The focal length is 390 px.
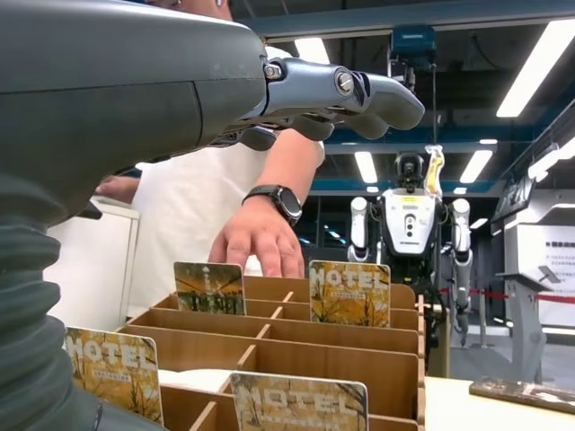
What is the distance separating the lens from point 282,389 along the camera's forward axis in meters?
0.134

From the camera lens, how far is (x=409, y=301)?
26.0 cm

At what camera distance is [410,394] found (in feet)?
0.615

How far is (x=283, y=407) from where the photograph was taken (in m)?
0.135

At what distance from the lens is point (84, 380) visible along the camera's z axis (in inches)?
7.30
